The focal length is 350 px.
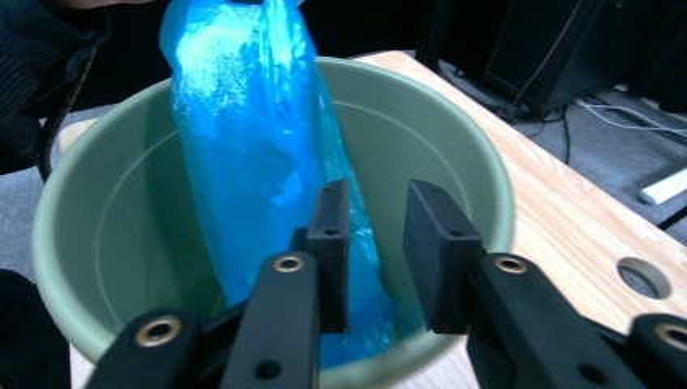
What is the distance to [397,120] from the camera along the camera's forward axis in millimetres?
245

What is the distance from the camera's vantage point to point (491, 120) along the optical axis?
1.824ft

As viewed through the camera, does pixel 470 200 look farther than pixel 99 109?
No

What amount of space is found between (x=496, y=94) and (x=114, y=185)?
1.727m

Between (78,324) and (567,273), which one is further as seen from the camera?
(567,273)

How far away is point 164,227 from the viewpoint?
0.757ft

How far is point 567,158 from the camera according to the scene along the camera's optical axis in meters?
1.471

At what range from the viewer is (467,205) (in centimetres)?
19.4

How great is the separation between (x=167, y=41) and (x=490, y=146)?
0.176 metres

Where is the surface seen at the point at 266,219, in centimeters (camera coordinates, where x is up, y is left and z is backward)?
(-1.3, 3.8, -17.4)

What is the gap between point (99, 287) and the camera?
0.516 ft

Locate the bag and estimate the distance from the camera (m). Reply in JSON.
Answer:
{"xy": [250, 138], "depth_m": 0.169}

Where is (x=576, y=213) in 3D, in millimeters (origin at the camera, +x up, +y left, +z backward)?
(-23, -285, -427)

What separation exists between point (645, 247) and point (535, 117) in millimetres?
1439

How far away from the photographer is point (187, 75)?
0.545ft

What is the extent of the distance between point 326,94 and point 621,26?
1798 millimetres

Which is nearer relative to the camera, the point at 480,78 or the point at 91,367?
the point at 91,367

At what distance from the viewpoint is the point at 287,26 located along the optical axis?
0.169 m

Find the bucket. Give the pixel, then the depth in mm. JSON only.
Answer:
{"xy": [477, 162], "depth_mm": 190}
